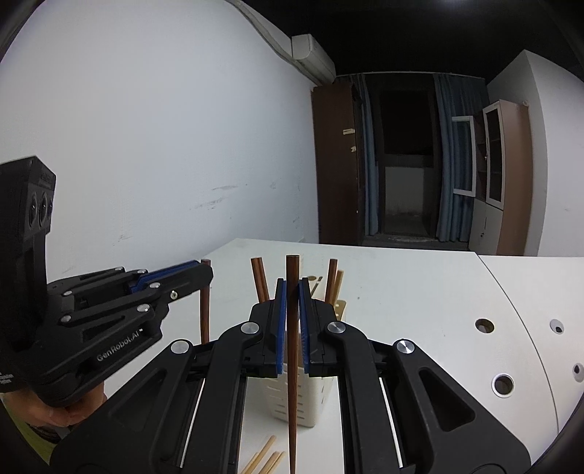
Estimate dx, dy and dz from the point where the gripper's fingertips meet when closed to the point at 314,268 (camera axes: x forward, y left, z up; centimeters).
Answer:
(64.0, -8.2, -9.4)

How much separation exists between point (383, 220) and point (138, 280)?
3441mm

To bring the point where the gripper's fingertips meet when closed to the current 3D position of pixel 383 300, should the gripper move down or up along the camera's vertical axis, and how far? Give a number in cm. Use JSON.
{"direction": "down", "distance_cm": 14.9}

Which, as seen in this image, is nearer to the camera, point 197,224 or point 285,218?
point 197,224

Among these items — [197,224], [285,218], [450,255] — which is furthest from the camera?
[285,218]

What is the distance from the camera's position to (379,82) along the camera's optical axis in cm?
250.8

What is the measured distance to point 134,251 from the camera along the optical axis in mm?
695

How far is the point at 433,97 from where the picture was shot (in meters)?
2.230

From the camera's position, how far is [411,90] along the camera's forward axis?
234.9 cm

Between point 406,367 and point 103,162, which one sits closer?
point 406,367

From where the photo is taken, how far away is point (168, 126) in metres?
0.774

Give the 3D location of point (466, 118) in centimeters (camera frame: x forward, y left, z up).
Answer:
(190.2, -222.3, 142.3)

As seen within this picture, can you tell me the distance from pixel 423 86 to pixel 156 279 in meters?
3.523

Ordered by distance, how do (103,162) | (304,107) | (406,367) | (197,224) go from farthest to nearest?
(304,107) > (197,224) > (103,162) > (406,367)

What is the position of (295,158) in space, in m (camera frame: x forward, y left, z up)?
(1.886, -0.045, 0.630)

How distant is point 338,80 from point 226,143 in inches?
98.80

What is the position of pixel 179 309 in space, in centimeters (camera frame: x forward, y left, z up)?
(56.3, 32.2, -22.7)

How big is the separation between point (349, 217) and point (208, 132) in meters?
1.742

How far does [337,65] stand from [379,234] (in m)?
2.522

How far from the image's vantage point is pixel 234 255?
3.089 feet

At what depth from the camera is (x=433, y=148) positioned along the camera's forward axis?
2.514 metres

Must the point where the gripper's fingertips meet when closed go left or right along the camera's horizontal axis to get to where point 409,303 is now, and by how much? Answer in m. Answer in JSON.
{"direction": "right", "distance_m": 0.310}

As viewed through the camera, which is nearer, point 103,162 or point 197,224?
point 103,162

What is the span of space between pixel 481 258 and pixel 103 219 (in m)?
1.409

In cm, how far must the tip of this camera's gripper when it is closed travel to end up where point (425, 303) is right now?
52.9

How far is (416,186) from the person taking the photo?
310.5cm

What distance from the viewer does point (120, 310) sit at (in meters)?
0.084
